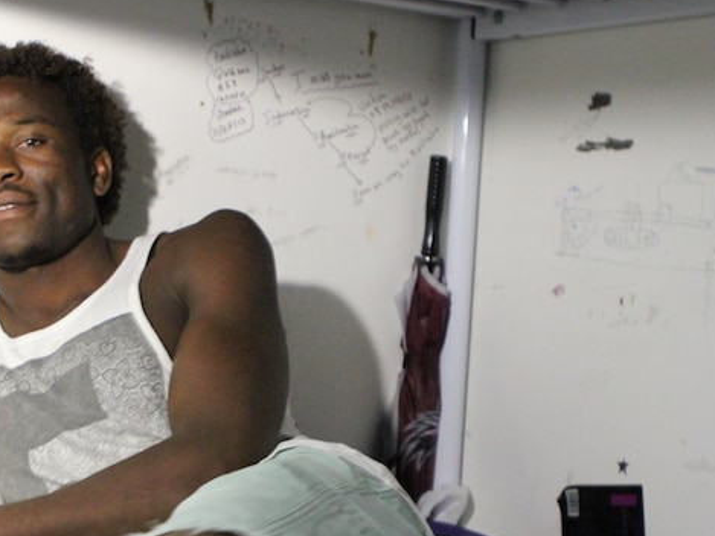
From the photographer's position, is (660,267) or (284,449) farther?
(660,267)

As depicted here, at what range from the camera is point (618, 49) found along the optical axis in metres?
1.86

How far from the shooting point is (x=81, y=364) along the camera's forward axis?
56.1 inches

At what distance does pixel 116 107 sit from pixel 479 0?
0.61 metres

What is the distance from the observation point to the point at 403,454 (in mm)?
2092

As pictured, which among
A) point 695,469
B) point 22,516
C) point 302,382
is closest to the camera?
point 22,516

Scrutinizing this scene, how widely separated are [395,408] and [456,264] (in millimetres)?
281

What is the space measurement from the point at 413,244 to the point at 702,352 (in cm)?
60

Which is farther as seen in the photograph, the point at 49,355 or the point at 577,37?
the point at 577,37

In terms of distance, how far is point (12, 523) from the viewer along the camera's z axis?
1.24 meters

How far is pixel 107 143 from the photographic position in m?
1.64

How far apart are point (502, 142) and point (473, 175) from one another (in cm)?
8

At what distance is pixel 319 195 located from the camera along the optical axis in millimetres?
2016

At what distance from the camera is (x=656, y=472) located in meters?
1.76

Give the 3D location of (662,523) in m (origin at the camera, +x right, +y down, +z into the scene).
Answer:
(0.45, 0.37, 1.76)

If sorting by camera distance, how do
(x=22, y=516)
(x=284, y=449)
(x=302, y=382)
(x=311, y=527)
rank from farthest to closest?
(x=302, y=382), (x=22, y=516), (x=284, y=449), (x=311, y=527)

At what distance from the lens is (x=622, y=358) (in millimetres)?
1827

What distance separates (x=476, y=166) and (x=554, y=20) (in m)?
0.31

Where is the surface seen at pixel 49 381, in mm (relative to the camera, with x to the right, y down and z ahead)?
(-369, 136, 1432)

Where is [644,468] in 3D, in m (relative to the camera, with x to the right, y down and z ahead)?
(0.42, 0.30, 1.78)

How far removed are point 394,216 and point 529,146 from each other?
0.26 metres

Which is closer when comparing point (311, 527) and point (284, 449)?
point (311, 527)

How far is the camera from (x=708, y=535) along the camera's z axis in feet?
5.55
